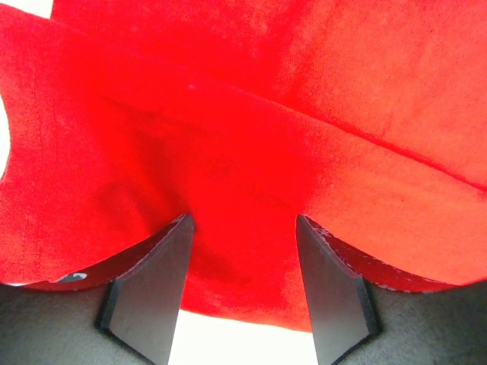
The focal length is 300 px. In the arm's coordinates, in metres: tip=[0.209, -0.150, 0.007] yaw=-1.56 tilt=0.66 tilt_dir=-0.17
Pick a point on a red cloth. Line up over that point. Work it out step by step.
Red cloth: pixel (244, 115)
Spot straight below the gripper: (240, 218)
Offset right in the picture: about 0.002 m
Offset up in the picture: about 0.051 m
Picture right, in the arm's axes = (cos(yaw), sin(yaw)) = (cos(-1.56), sin(-1.56)) = (0.011, -1.000)
Picture up, in the arm's axes = (-sin(yaw), cos(yaw)) = (1.000, 0.011)
Move = offset right * picture right + offset up * picture up = 0.002 * (0.011, -1.000) + 0.051 * (1.000, 0.011) = (0.051, -0.001) m
Goal = tip + move = (0.209, -0.150) + (0.051, -0.001) = (0.260, -0.151) m
Distance to move = sqrt(0.051^2 + (-0.001)^2) = 0.051 m
Lined up already (within 0.02 m)? 0.051 >= 0.02, so no
